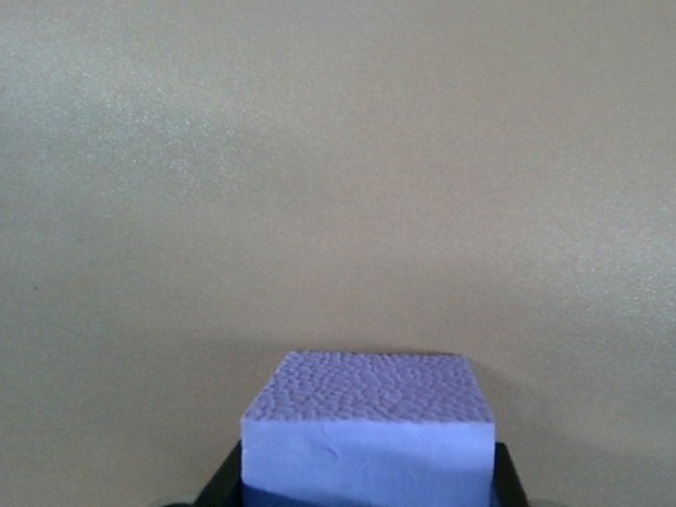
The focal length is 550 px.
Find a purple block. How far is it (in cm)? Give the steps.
Location: (368, 447)
Opposite edges: (243, 479), (491, 479)
Size in the image = 491 − 243 = 248 px
Actual size ≈ 5.7 cm
Depth = focal length × actual size / size in the image = 550 × 5.7 / 248 = 12.6 cm
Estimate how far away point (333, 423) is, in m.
0.123
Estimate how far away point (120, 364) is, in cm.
18.1
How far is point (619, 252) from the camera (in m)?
0.182
